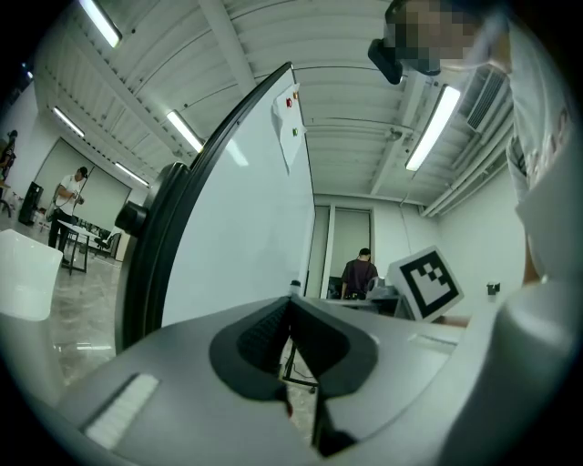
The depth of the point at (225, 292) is 173 mm.
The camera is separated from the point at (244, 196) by 200 mm.
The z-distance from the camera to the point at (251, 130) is 187 mm.
